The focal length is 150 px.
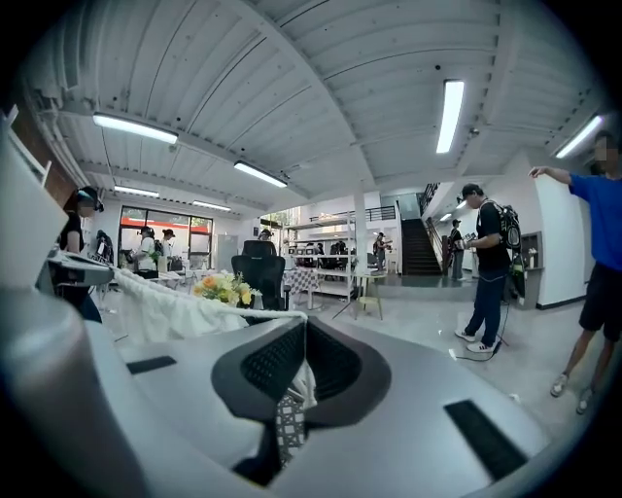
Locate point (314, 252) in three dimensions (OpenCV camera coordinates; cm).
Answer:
(16.1, 18.8, 383.7)

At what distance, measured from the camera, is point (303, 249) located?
397.3 centimetres

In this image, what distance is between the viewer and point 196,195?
351.6cm

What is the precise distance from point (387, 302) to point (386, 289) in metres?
0.464

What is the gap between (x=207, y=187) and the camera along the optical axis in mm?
3465

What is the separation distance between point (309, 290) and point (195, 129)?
3.320m

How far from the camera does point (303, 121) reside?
171.8 cm

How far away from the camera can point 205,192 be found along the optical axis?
139.08 inches

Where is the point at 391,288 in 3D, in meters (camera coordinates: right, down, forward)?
(1.973, 1.027, 3.142)

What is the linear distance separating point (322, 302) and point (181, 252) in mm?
4917

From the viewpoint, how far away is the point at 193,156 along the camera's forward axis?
213.2 cm

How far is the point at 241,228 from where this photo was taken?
18.548 ft

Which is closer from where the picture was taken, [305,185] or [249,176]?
[249,176]

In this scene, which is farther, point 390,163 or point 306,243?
point 306,243

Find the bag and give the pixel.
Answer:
(164, 310)

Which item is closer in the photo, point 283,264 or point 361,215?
point 283,264

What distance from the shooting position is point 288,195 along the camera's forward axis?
4439 millimetres

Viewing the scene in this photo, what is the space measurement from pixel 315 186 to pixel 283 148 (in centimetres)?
166.2
